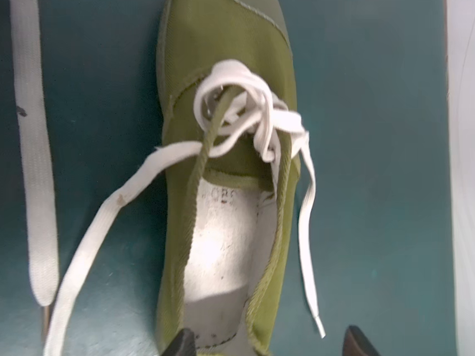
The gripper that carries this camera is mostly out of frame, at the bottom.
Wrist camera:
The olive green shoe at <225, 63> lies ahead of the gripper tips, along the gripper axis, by 8.1 centimetres.
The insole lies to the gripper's left.
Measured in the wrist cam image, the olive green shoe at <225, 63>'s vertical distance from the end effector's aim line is 7.8 centimetres up.
